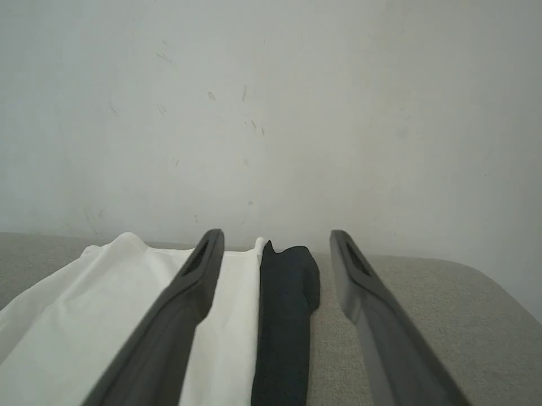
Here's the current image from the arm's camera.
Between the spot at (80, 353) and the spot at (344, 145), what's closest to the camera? the spot at (80, 353)
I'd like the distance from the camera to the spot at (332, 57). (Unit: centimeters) 47.2 cm
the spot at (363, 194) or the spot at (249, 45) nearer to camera the spot at (249, 45)
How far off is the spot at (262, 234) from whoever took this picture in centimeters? 62.3 cm
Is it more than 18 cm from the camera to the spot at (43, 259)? yes
